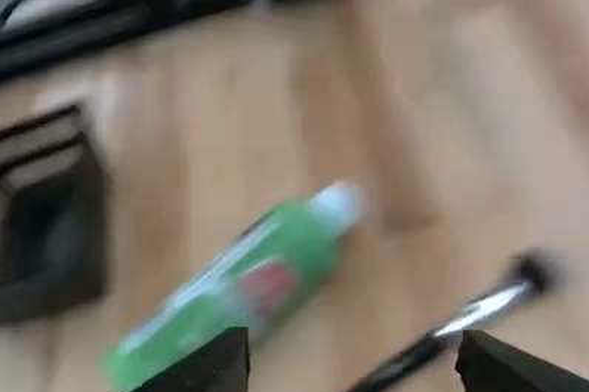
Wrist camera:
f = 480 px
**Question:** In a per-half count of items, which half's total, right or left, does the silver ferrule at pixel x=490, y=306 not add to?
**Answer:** Left

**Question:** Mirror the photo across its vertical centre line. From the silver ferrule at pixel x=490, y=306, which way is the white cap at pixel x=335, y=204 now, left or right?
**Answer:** Right

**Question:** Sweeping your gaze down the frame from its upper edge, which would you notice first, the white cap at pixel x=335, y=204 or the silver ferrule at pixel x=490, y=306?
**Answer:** The white cap

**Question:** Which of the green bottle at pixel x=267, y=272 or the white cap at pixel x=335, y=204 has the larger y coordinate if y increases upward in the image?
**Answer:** The white cap

